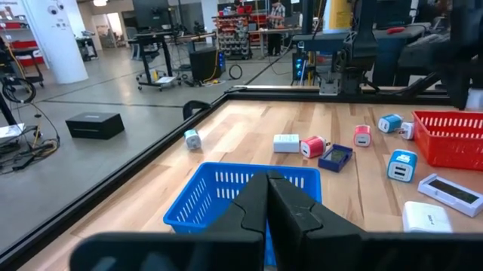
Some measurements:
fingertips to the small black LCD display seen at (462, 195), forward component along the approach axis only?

16.1 centimetres

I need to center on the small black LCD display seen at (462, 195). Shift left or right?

right

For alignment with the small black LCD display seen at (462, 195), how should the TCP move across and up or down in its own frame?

right 25.9 centimetres and down 11.4 centimetres

